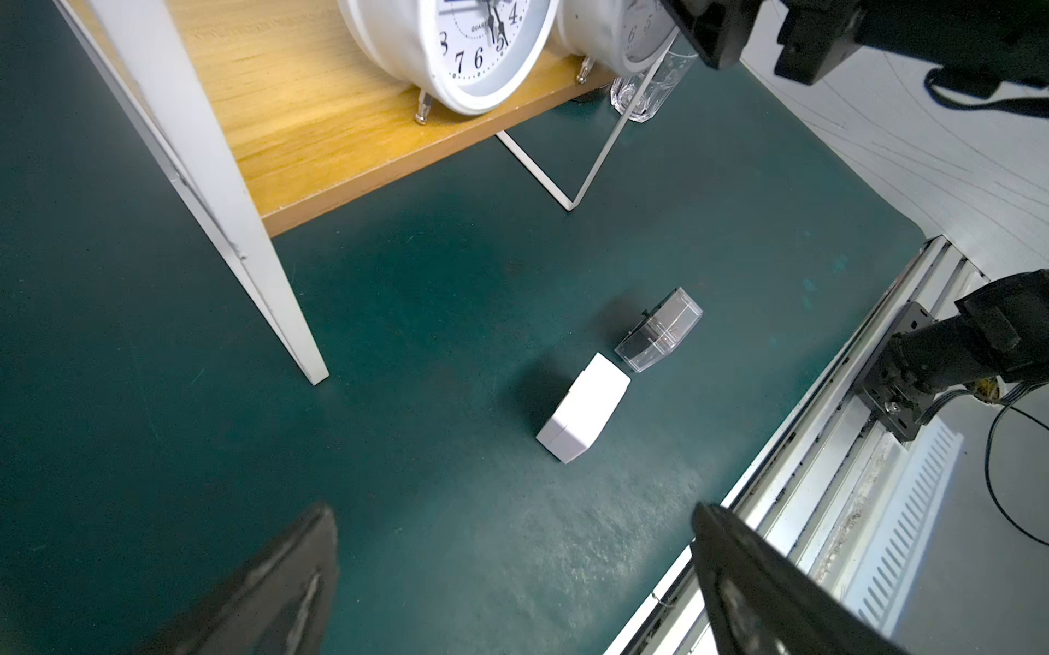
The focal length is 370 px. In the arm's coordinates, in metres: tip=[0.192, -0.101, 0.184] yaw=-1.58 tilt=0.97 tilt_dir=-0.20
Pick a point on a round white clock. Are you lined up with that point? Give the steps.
Round white clock: at (610, 30)
Spot straight below the gripper: (451, 522)
Error right in the picture ≈ 0.046 m
Error up in the picture ≈ 0.212 m
Picture right, in the arm's axes = (cos(yaw), sin(yaw)) = (cos(-1.58), sin(-1.58)) = (-0.009, -1.000)
Picture up, in the arm's axes = (-sin(yaw), cos(yaw)) = (1.000, -0.009)
Move = error right · picture right + error up · picture up = 0.046 · (-0.009, -1.000) + 0.212 · (1.000, -0.009) = (0.212, -0.048) m
New position = tip + move = (0.192, -0.101) + (0.212, -0.048) = (0.404, -0.149) m
Distance to move = √(0.212² + (-0.048)²) = 0.217 m
Lined up (within 0.02 m)? 0.217 ≥ 0.02, so no
